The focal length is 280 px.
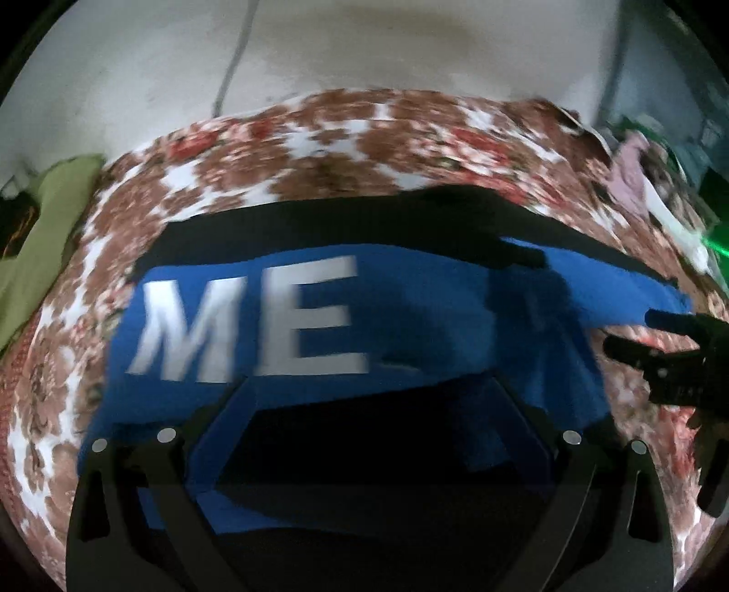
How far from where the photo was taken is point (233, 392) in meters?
0.094

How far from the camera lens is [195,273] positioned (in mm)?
235

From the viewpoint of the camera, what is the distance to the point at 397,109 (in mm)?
560

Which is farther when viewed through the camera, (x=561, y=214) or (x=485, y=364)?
(x=561, y=214)

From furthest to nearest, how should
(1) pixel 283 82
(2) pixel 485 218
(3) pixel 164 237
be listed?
1. (1) pixel 283 82
2. (2) pixel 485 218
3. (3) pixel 164 237

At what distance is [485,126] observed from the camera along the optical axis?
1.975ft

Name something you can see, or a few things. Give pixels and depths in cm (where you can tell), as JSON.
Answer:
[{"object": "green cloth", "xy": [45, 228]}, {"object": "floral bedspread", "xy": [319, 150], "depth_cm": 49.4}]

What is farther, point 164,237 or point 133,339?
point 164,237

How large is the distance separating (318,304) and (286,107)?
1.985ft

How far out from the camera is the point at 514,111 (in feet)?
2.094

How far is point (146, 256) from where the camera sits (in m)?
0.269

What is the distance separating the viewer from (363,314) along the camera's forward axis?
21.7 cm

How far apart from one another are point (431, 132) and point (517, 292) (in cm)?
47.6

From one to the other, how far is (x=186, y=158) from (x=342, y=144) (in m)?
0.346

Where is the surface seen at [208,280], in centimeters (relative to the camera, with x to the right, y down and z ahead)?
(-15.1, -1.8, 23.3)

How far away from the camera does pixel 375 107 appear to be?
21.90 inches

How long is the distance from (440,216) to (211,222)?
26.4 centimetres

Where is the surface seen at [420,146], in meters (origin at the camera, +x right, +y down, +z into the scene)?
(0.109, -0.324, 0.523)
